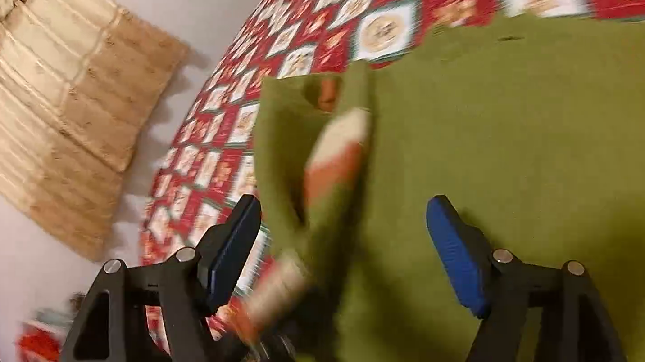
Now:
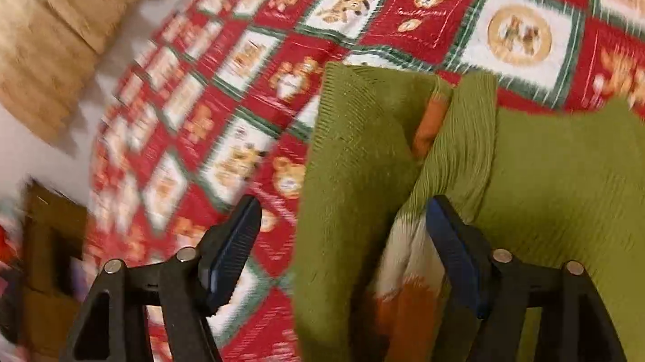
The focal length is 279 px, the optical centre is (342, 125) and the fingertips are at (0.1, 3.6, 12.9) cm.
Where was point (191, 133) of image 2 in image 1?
[217, 182]
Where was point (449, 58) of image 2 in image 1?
[344, 66]
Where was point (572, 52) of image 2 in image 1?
[414, 22]
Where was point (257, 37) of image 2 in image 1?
[248, 108]
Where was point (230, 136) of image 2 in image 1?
[243, 168]
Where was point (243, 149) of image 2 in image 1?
[249, 169]
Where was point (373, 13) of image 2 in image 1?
[307, 64]
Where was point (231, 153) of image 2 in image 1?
[245, 176]
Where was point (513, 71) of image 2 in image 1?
[380, 53]
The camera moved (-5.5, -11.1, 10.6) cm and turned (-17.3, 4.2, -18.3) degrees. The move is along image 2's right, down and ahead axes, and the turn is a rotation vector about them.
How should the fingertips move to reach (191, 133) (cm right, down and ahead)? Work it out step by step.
Match in image 1: (217, 182)
Lens distortion: significant, but it mostly cancels in the depth
Without the rotation = (217, 182) rotated by (17.3, -4.2, 18.3) degrees = (192, 51)
Parallax in y = 51 - 133 = -82 px
Pixels from centre = 51 - 125 = -74 px
Depth = (focal length × move down - pixels from centre × move ahead) / parallax = (279 × (-11.1) - (-74) × 10.6) / (-82) = (-3096.9 - (-784.4)) / (-82) = -2312.5 / (-82) = 28.2 cm
Right of the camera ≈ -17.0 cm
Down from the camera ≈ 0.9 cm
From the fingertips = (right, down, depth) - fingertips = (-17.0, 0.9, 28.2) - (0.1, 3.6, 12.9) = (-17.1, -2.7, 15.3) cm
Between the fingers? no
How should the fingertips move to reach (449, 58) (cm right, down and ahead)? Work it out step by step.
Match in image 1: (344, 66)
Lens distortion: small
Without the rotation = (344, 66) rotated by (17.3, -4.2, 18.3) degrees = (358, -29)
Parallax in x = 358 - 449 = -91 px
Pixels from centre = 358 - 342 = 16 px
Depth = (focal length × move right - pixels from centre × move ahead) / parallax = (279 × (-5.5) - 16 × 10.6) / (-91) = (-1534.5 - 169.6) / (-91) = -1704.1 / (-91) = 18.7 cm
Right of the camera ≈ 7.8 cm
Down from the camera ≈ -4.9 cm
From the fingertips = (right, down, depth) - fingertips = (7.8, -4.9, 18.7) - (0.1, 3.6, 12.9) = (7.7, -8.5, 5.8) cm
Between the fingers? no
